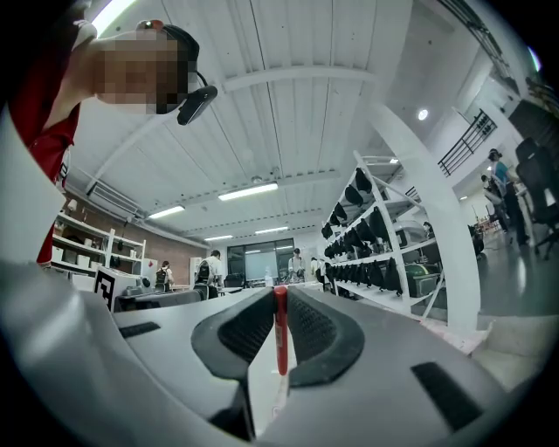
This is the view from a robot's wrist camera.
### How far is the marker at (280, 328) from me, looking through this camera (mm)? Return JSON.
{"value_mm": 106}

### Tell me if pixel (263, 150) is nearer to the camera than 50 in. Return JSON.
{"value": false}

